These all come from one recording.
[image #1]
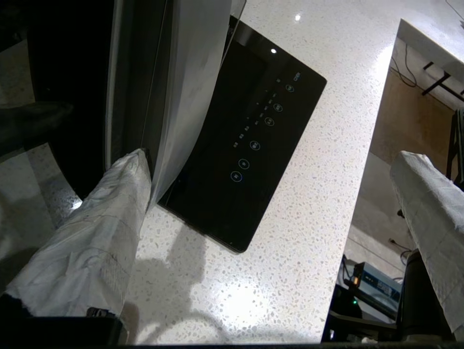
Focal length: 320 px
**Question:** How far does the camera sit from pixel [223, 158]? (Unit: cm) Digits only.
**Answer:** 33.4

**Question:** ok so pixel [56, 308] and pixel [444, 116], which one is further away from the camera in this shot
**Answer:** pixel [444, 116]

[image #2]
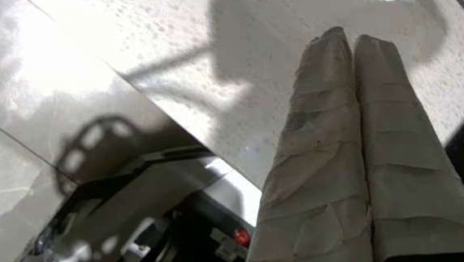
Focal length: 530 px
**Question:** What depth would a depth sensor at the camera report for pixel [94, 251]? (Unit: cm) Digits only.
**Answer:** 100.1

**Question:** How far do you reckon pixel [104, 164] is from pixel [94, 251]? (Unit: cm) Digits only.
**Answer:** 23.5

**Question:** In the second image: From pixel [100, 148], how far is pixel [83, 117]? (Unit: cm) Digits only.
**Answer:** 7.5

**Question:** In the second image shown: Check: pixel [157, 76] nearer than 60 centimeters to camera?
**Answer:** yes

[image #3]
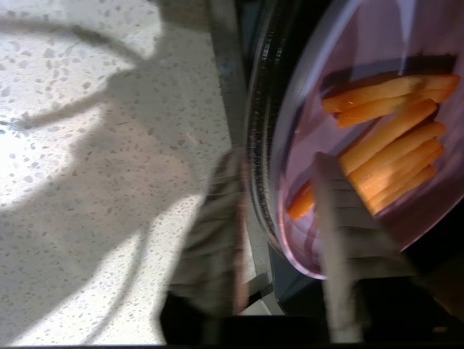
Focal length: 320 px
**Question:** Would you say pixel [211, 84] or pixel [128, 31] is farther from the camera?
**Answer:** pixel [211, 84]

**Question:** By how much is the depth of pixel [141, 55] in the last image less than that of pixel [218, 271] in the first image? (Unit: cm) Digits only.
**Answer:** 11.6

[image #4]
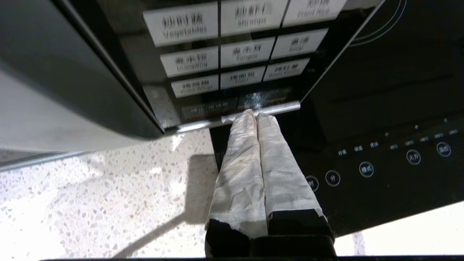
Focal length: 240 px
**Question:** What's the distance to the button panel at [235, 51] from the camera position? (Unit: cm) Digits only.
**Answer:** 9.4

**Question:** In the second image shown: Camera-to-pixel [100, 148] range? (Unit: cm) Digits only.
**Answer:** 117.5

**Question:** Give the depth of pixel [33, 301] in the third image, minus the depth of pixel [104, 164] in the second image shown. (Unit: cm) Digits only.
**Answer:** -97.2

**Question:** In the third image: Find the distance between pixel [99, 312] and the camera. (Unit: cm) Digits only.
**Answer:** 24.8

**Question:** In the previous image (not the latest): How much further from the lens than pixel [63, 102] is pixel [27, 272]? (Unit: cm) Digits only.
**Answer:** 4.2

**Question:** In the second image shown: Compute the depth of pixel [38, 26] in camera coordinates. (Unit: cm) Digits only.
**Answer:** 108.8

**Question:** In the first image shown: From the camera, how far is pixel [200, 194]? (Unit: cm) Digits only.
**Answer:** 30.3

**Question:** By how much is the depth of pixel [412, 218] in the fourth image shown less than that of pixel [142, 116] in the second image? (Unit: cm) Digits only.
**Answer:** 97.8

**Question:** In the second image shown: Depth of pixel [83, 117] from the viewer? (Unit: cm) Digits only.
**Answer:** 115.2

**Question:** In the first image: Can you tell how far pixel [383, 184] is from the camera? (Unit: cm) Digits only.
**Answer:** 159.7

